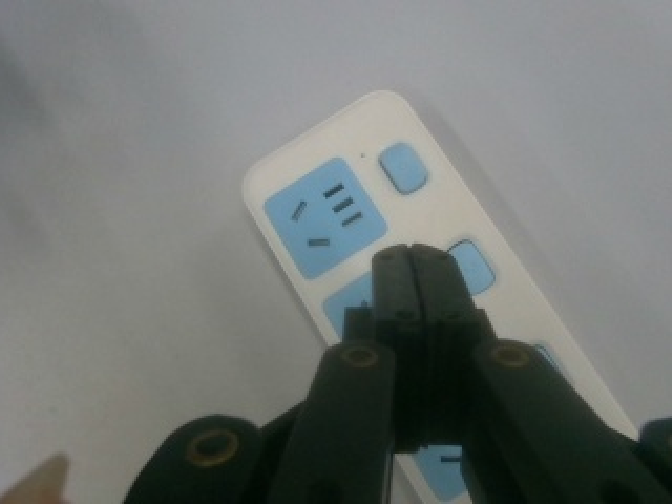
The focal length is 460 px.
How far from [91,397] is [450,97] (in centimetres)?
19.8

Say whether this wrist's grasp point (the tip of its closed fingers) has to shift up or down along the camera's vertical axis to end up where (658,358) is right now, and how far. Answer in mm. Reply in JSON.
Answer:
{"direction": "down", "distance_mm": 35}

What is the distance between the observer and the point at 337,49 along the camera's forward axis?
204 mm

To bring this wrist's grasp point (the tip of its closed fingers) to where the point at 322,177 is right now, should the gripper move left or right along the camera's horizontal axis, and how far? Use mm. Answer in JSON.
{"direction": "left", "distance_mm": 22}

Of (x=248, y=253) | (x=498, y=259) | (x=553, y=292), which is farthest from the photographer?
(x=248, y=253)

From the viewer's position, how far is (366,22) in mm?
203

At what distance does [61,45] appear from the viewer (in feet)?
0.73

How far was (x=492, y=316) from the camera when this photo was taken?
15.0cm

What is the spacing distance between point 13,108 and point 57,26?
0.04 meters

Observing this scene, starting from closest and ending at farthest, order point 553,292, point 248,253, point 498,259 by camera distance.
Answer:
point 498,259 → point 553,292 → point 248,253

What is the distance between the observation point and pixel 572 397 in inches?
2.37

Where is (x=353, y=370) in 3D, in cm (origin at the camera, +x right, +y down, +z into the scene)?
(0.3, 1.8, 7.0)

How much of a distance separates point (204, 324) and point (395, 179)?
10.0 cm

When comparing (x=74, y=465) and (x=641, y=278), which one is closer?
(x=641, y=278)

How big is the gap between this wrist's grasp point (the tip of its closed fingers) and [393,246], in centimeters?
2.0

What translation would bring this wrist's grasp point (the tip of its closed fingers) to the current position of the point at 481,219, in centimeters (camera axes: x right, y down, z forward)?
(3.4, -1.8, 4.5)

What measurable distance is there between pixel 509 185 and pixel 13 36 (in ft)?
0.79

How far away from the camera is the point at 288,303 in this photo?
0.629 feet

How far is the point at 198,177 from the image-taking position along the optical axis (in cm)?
20.5

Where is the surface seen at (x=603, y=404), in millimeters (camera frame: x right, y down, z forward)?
(87, 49, 141)

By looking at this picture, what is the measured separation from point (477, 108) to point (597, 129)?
51 millimetres

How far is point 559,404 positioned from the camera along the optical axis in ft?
0.19

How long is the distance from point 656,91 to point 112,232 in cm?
24.2

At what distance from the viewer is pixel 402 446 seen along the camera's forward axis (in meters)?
0.08

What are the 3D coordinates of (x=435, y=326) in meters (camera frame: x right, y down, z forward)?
(0.018, 0.013, 0.081)

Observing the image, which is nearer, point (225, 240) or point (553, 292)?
point (553, 292)

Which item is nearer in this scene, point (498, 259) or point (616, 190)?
point (498, 259)
